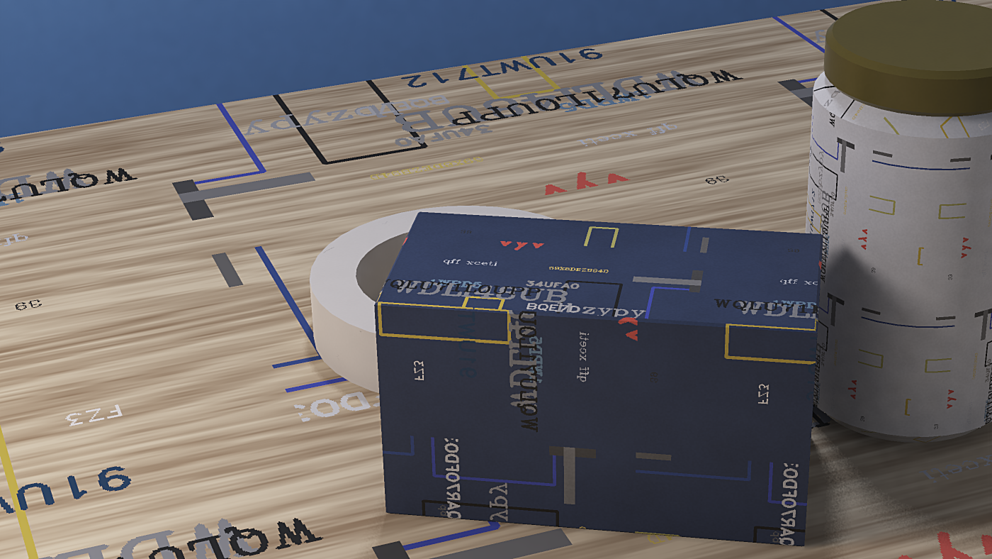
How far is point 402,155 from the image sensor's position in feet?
2.910

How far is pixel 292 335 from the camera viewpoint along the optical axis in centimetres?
74.3

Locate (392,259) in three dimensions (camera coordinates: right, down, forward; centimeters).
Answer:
(-4.0, -0.8, 76.3)

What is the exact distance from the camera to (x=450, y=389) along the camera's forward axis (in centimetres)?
61.2

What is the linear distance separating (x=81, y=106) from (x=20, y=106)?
3.0 centimetres

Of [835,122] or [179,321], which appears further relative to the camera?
[179,321]

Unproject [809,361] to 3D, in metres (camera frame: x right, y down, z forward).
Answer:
(0.092, 0.024, 0.586)

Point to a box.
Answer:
(600, 376)

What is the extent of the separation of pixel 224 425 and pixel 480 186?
20.9 cm

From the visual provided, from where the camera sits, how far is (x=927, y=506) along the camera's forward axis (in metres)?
0.635

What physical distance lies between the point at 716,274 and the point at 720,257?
0.44 inches

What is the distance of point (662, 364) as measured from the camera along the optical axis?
0.595 metres

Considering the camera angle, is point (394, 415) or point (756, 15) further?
point (756, 15)

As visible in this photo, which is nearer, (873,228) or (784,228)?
(873,228)

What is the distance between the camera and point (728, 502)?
24.15 inches

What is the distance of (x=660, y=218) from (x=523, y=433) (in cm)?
23.0

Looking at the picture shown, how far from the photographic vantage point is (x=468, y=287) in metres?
0.610

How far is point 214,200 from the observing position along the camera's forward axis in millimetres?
849
